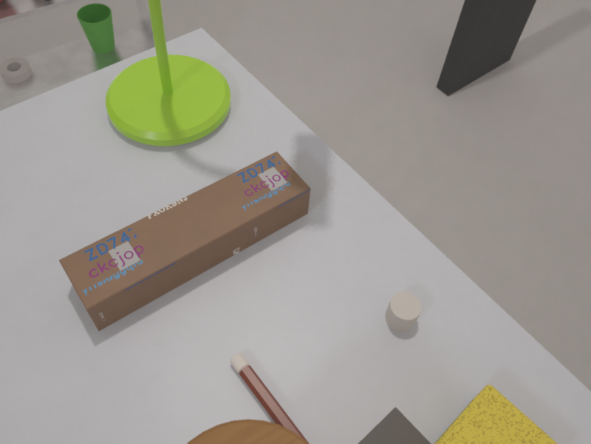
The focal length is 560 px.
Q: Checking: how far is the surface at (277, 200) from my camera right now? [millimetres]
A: Around 455mm.
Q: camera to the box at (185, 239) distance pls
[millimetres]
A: Around 429mm.
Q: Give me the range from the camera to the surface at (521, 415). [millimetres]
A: Around 370mm.
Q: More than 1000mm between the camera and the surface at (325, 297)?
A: No.
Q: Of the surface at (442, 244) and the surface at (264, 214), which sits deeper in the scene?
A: The surface at (442, 244).
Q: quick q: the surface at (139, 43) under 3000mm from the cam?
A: Yes.
